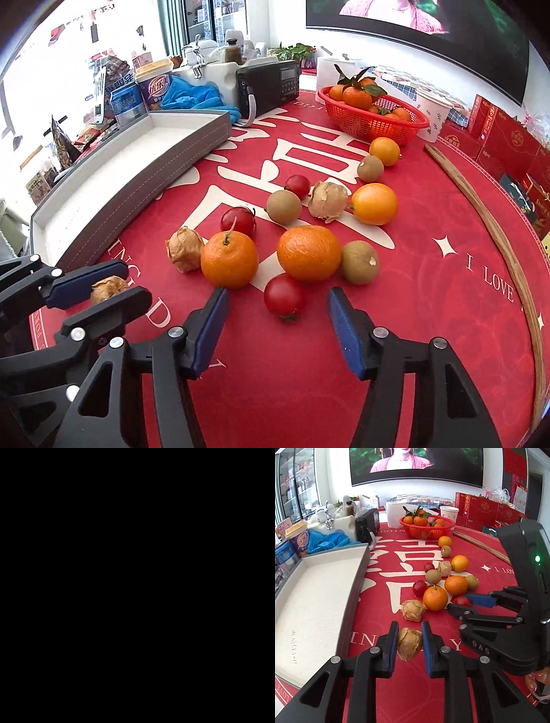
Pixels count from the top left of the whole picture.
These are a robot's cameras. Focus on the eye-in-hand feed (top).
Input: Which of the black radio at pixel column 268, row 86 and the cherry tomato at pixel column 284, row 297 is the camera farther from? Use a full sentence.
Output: Comparing how far the black radio at pixel column 268, row 86 and the cherry tomato at pixel column 284, row 297 are from the camera, the farther is the black radio.
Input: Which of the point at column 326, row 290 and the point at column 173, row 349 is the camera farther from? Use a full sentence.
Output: Comparing how far the point at column 326, row 290 and the point at column 173, row 349 are from the camera, the farther is the point at column 326, row 290.
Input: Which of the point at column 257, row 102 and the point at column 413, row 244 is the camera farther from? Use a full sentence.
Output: Comparing how far the point at column 257, row 102 and the point at column 413, row 244 are from the camera, the farther is the point at column 257, row 102.
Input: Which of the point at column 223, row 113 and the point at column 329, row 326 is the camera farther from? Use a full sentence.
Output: Comparing how far the point at column 223, row 113 and the point at column 329, row 326 are from the camera, the farther is the point at column 223, row 113.
